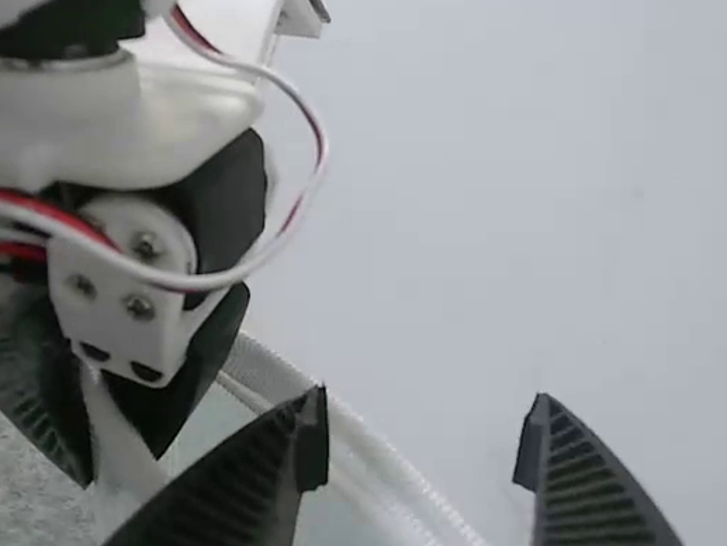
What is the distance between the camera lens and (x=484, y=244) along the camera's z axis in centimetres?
43.3

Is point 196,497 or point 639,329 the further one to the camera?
point 639,329

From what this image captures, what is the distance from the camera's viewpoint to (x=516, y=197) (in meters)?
0.425

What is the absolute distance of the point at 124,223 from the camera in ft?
0.366

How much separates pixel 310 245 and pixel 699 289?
0.272 m

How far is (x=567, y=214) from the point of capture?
0.409 meters

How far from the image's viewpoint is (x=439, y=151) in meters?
0.454

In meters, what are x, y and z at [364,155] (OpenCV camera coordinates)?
(0.001, -0.089, 0.482)

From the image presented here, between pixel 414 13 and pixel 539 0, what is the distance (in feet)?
0.302

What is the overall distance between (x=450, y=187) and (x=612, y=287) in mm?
130

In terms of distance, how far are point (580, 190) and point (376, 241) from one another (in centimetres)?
14.9

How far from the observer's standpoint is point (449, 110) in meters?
0.450

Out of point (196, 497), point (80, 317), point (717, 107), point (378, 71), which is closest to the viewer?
point (196, 497)

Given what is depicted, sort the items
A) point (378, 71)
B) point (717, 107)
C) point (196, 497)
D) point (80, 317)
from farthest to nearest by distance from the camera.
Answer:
point (378, 71) > point (717, 107) > point (80, 317) > point (196, 497)

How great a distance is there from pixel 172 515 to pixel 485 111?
392 millimetres

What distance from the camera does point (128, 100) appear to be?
4.38 inches

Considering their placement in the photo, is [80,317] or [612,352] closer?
[80,317]

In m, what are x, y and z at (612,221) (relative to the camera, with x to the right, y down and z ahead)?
(0.157, -0.032, 0.396)

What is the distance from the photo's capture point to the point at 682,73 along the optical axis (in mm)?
376

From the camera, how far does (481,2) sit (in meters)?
0.439

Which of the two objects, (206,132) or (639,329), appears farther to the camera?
(639,329)

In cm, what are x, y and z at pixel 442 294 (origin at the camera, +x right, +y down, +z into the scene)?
(5.5, 1.5, 44.0)

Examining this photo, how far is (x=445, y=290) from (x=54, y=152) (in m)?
0.353
